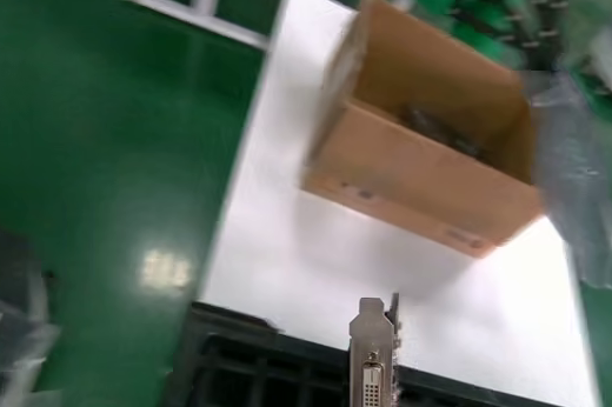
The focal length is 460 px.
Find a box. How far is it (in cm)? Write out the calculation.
Pixel: (393, 65)
Endpoints: (400, 226), (471, 50)
Span in pixels = √((471 − 400)² + (226 − 50)²) = 190 px
Real span ≈ 29.1 cm
Depth = focal length × real span ÷ span in pixels = 460 × 29.1 ÷ 190 = 70.5 cm
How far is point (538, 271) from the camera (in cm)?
76.6
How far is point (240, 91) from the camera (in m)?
1.682
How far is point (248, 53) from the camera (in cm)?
179.4
